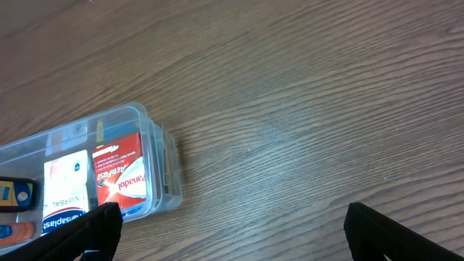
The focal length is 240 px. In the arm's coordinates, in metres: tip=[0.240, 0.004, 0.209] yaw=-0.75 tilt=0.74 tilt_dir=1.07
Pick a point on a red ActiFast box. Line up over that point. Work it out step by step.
Red ActiFast box: at (118, 159)
Where the gripper would land: (268, 204)
Offset right in the image ≈ -0.183 m
Offset up in the image ≈ 0.054 m
Image right, in the arm's axes = (cos(yaw), sin(yaw)) = (cos(-0.75), sin(-0.75)) = (0.732, -0.682)
Image up, in the arm's axes = (-sin(yaw), cos(yaw)) = (0.682, 0.732)
Move = offset right × image right + offset up × image up = -0.183 × (0.732, -0.682) + 0.054 × (0.682, 0.732) = (-0.097, 0.164) m
Target = tip + move = (0.240, 0.004) + (-0.097, 0.164) = (0.143, 0.168) m
Distance to move = √((-0.097)² + 0.164²) = 0.191 m
Already lined up (within 0.02 m)? 0.191 ≥ 0.02, so no
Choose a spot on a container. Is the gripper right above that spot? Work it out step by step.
Container: at (96, 130)
Where the gripper would land: (268, 204)
Offset right in the image ≈ -0.229 m
Offset up in the image ≈ 0.095 m
Image right, in the arm's axes = (cos(yaw), sin(yaw)) = (cos(-0.75), sin(-0.75)) = (0.732, -0.682)
Image up, in the arm's axes = (-sin(yaw), cos(yaw)) = (0.682, 0.732)
Move = offset right × image right + offset up × image up = -0.229 × (0.732, -0.682) + 0.095 × (0.682, 0.732) = (-0.103, 0.226) m
Target = tip + move = (0.240, 0.004) + (-0.103, 0.226) = (0.137, 0.230) m
Distance to move = √((-0.103)² + 0.226²) = 0.248 m
Lined up (within 0.02 m)? 0.248 ≥ 0.02, so no
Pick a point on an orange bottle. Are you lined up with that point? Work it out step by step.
Orange bottle: at (17, 232)
Where the gripper would land: (268, 204)
Offset right in the image ≈ -0.377 m
Offset up in the image ≈ -0.045 m
Image right, in the arm's axes = (cos(yaw), sin(yaw)) = (cos(-0.75), sin(-0.75)) = (0.732, -0.682)
Image up, in the arm's axes = (-sin(yaw), cos(yaw)) = (0.682, 0.732)
Move = offset right × image right + offset up × image up = -0.377 × (0.732, -0.682) + (-0.045) × (0.682, 0.732) = (-0.307, 0.224) m
Target = tip + move = (0.240, 0.004) + (-0.307, 0.224) = (-0.067, 0.228) m
Distance to move = √((-0.307)² + 0.224²) = 0.380 m
Lined up (within 0.02 m)? 0.380 ≥ 0.02, so no
